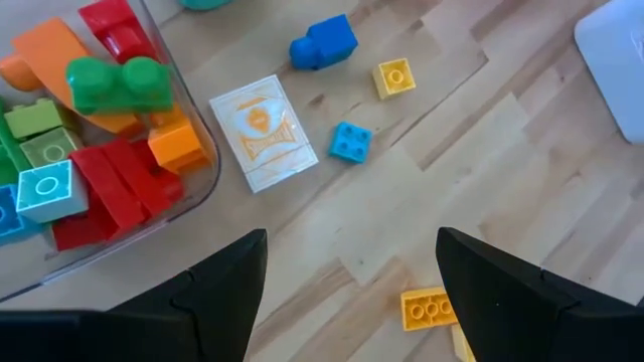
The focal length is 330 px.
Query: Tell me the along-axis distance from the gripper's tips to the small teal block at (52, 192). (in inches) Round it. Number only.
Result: 4
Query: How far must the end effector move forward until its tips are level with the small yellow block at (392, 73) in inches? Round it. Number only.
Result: 10
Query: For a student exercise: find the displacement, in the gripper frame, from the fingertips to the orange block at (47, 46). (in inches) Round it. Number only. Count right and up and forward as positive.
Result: -8, +3, +6
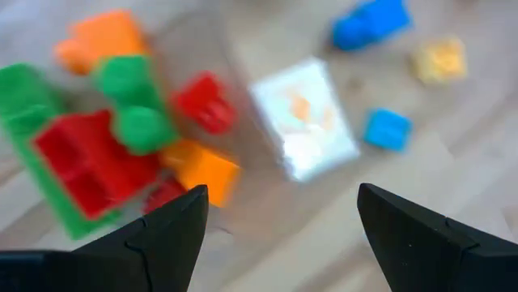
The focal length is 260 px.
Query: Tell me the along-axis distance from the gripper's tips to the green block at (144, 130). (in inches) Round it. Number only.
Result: 2
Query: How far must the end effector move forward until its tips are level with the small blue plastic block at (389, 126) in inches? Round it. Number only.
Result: 5
